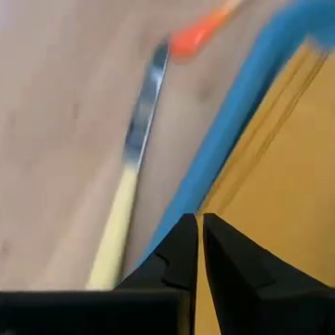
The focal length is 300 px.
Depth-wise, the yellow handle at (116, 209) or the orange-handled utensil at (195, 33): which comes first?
The yellow handle is nearer.

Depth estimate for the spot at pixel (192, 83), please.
The depth is 22.6 centimeters.

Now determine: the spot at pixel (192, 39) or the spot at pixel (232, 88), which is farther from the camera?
The spot at pixel (192, 39) lies farther out.

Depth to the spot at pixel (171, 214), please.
Maybe 18.3 centimeters.

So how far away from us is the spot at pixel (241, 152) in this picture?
It's about 19.5 centimeters away.

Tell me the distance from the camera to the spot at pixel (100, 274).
About 19.0 centimeters.

